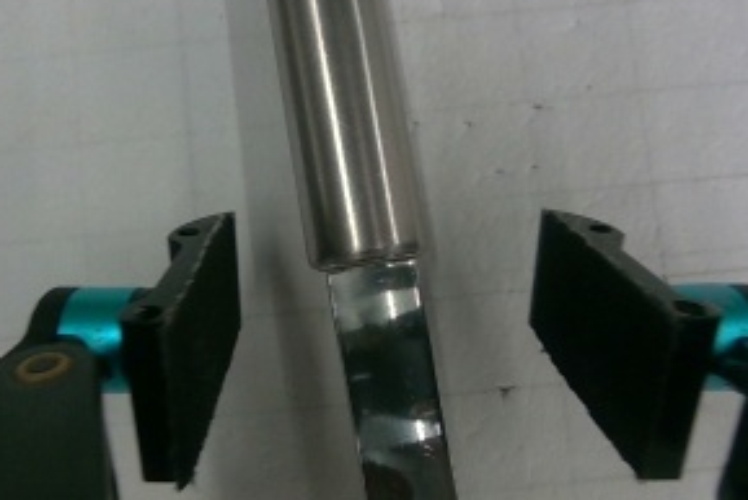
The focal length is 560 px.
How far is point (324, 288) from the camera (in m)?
0.115
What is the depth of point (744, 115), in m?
0.118
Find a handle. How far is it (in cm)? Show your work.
Pixel: (337, 68)
Endpoints: (286, 96), (393, 80)
Apparent size = √((393 − 286)² + (96 − 80)²) = 108 px
Physical size ≈ 2.0 cm
Distance from the camera = focal length × physical size ÷ apparent size = 560 × 2.0 ÷ 108 = 10.4 cm
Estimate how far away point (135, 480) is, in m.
0.103
